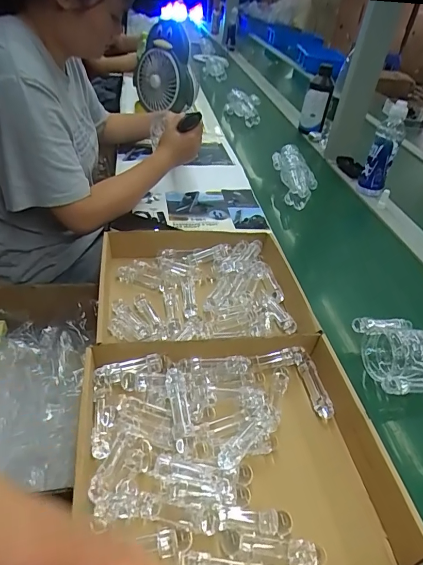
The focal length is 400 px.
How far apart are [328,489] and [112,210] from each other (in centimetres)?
65.0

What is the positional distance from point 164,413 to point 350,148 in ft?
3.922

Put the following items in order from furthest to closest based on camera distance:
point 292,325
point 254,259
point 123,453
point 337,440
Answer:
point 254,259 > point 292,325 > point 337,440 > point 123,453

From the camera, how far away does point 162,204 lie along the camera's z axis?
0.914 metres

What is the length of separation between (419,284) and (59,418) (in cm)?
112.2

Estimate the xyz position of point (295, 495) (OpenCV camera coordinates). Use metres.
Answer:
(0.090, 0.228, 0.433)

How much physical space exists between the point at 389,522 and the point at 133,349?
33.5cm

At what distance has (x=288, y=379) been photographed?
1.770 feet

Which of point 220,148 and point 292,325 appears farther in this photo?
point 220,148

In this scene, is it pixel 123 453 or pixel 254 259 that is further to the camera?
pixel 254 259

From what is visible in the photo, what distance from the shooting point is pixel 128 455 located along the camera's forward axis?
0.436 metres

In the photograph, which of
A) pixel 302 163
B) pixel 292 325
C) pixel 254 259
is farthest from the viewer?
pixel 302 163

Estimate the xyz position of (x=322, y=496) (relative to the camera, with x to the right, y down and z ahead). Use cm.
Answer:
(12.1, 23.2, 44.0)

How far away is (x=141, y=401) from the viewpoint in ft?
1.596

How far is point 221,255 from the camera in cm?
72.7

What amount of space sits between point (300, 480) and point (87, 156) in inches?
32.35

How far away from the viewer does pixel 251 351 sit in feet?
1.787

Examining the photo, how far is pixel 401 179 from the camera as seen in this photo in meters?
1.525

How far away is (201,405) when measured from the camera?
486 millimetres

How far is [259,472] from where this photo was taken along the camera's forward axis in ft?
1.454

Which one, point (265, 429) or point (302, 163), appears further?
point (302, 163)

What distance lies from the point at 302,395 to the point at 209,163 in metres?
0.789

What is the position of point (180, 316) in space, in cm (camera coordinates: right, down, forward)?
(-4.7, 5.1, 61.1)
